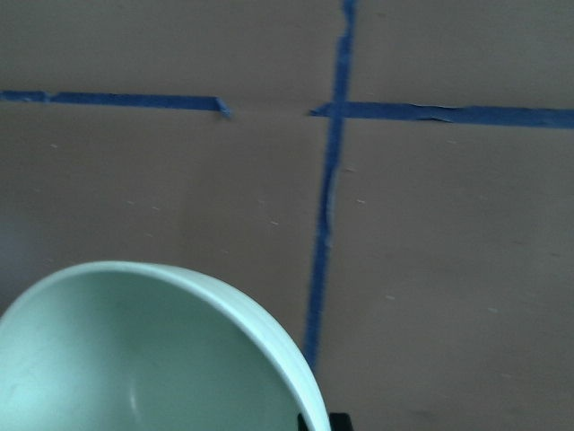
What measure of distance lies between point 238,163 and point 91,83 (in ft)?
0.549

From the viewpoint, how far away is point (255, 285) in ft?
0.955

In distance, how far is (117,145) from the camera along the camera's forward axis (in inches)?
13.68

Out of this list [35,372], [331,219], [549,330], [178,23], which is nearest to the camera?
[35,372]

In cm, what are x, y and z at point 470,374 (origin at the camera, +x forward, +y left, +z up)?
(23.7, -10.4, -9.2)

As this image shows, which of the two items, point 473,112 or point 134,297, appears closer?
point 134,297

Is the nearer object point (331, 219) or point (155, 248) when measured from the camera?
point (331, 219)

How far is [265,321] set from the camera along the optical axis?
172mm

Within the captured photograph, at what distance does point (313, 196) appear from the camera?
10.82 inches

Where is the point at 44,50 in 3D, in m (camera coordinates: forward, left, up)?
(0.387, 0.229, 0.153)

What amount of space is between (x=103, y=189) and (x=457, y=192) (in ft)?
0.916

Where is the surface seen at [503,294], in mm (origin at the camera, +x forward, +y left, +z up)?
(230, -120, -45)

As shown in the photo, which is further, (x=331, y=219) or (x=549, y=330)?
(x=331, y=219)

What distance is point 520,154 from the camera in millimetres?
228

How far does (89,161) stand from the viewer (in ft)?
1.183

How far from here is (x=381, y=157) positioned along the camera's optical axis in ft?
0.844

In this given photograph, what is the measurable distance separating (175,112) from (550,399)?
0.307 metres

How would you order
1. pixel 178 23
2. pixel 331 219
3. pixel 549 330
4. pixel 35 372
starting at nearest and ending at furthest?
pixel 35 372 → pixel 549 330 → pixel 331 219 → pixel 178 23

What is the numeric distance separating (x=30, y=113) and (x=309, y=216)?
0.993 feet

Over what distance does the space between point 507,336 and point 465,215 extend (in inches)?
2.75

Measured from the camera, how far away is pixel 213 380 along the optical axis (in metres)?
0.187

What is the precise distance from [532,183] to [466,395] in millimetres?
125

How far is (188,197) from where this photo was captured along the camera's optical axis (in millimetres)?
317
